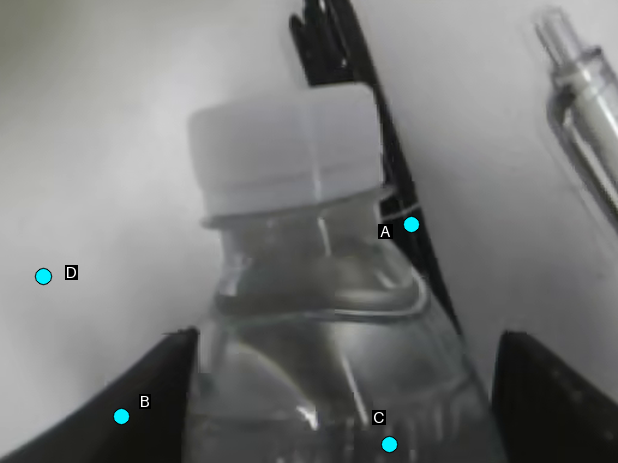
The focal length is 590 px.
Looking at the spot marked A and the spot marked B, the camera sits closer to the spot marked B.
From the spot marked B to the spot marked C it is 39 mm.
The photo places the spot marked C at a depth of 87 mm.
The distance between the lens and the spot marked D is 136 mm.
